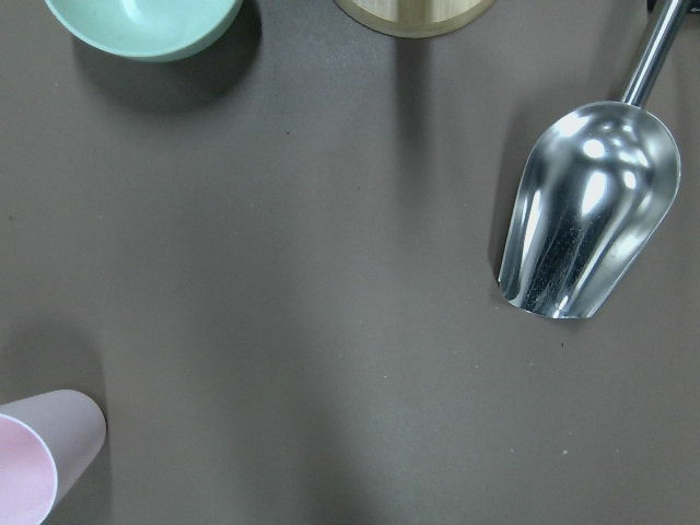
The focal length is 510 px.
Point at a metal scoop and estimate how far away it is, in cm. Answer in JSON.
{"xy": [585, 214], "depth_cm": 32.3}
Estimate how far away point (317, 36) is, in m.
0.360
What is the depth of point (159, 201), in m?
0.365
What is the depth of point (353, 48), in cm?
36.0
